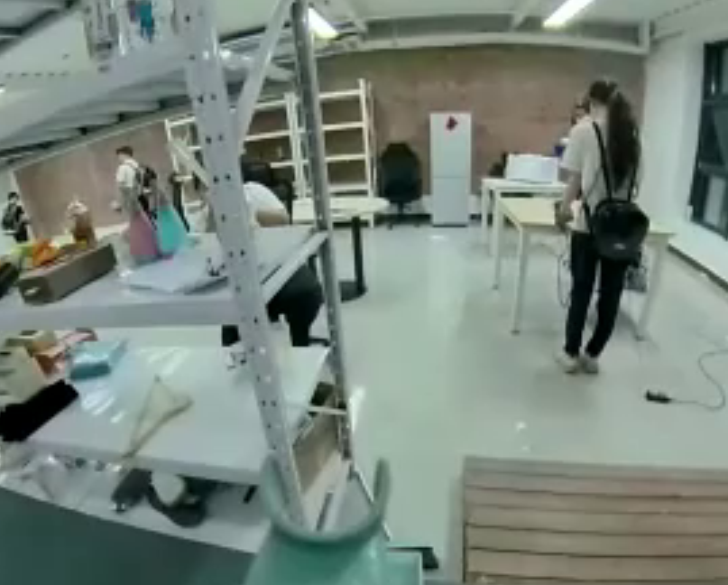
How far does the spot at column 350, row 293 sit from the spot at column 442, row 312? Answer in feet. 2.6 ft
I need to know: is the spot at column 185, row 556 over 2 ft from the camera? Yes
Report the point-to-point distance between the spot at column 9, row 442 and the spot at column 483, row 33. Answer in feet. 19.6 ft
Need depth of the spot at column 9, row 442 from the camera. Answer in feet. 3.1 ft
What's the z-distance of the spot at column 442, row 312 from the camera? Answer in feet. 9.9 ft
